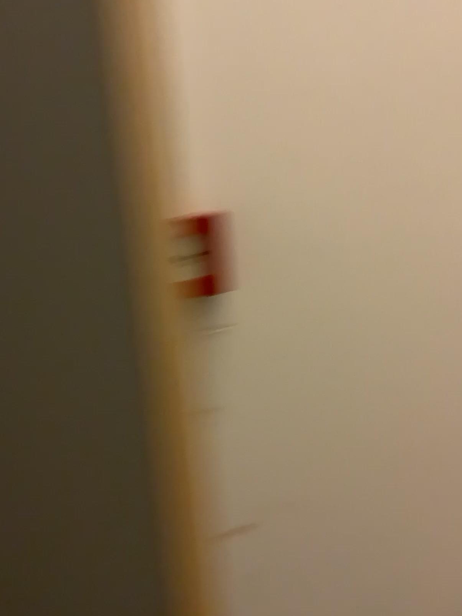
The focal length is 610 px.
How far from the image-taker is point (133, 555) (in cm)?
24

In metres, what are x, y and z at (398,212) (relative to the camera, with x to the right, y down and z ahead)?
(0.20, -0.11, 0.71)

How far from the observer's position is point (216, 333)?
705 millimetres

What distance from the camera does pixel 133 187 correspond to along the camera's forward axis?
8.3 inches

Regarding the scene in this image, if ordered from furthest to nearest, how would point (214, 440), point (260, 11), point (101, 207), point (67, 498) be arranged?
1. point (214, 440)
2. point (260, 11)
3. point (67, 498)
4. point (101, 207)

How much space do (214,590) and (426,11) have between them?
71cm

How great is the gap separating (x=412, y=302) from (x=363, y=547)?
1.05 ft

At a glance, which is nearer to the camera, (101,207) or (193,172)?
(101,207)

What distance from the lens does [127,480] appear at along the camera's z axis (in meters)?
0.23

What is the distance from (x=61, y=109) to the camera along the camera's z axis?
21cm

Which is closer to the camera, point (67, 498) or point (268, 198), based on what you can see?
point (67, 498)

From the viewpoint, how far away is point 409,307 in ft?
2.40

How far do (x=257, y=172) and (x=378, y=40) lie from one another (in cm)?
20

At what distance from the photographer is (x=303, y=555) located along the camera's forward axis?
2.53ft

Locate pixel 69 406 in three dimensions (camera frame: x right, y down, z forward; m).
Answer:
(-0.06, 0.04, 0.23)

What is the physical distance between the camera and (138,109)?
0.21 m

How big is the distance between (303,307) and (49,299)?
51 centimetres

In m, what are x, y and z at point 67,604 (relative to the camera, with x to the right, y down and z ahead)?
(-0.07, 0.12, 0.25)

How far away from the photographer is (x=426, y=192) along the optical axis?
2.33ft

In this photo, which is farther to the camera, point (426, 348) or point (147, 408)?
point (426, 348)

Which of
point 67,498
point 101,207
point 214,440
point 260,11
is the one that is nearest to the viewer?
point 101,207

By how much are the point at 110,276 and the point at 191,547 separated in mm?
109

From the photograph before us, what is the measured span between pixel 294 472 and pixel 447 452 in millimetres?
197
